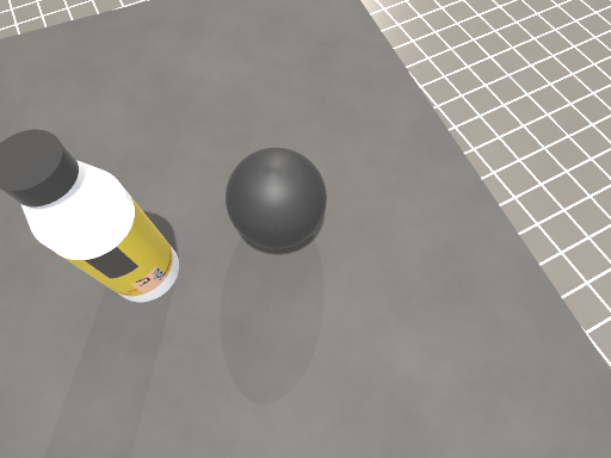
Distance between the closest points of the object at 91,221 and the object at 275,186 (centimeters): 4
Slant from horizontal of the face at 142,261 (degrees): 90
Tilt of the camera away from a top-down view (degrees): 25
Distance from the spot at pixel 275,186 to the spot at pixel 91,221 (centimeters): 10
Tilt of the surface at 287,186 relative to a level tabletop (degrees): 23
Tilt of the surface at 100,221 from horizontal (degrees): 69
